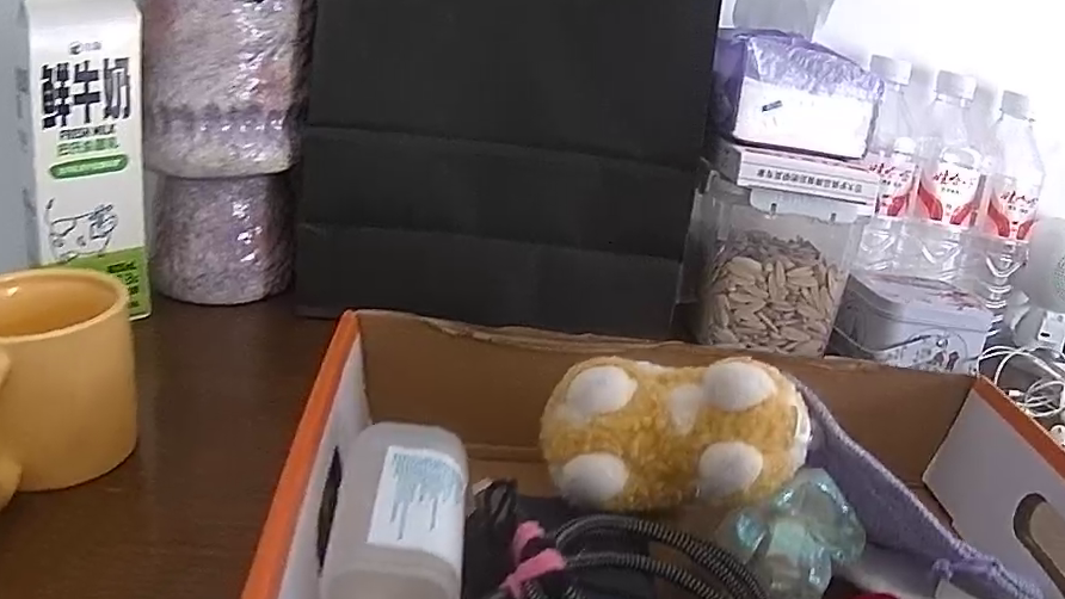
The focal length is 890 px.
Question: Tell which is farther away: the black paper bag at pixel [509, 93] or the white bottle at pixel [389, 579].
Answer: The black paper bag is more distant.

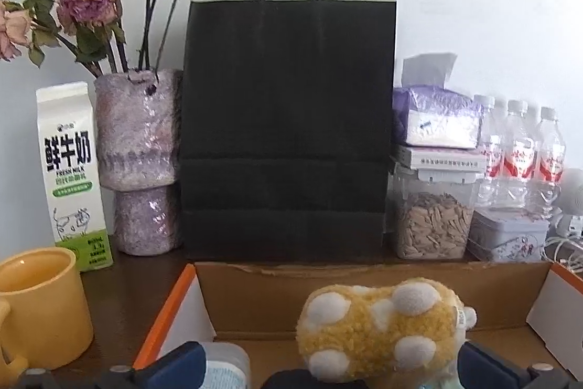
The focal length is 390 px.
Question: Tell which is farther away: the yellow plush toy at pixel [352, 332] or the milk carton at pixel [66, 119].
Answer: The milk carton is more distant.

